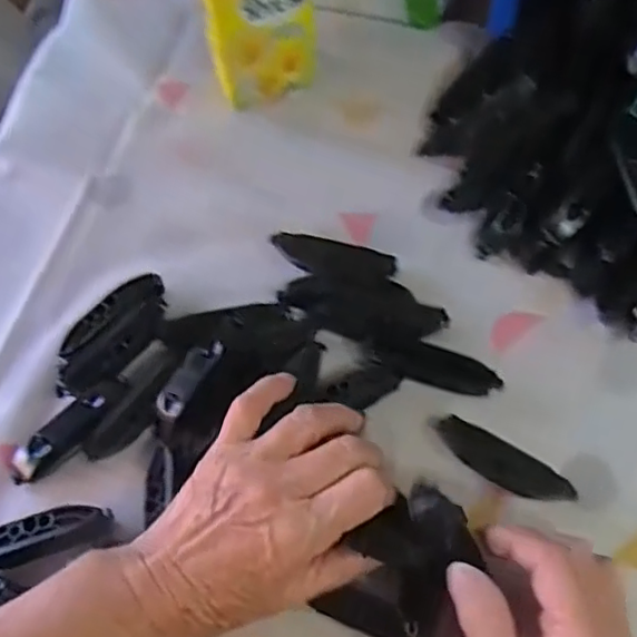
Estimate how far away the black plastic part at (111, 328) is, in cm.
41.7
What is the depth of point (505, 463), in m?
0.379
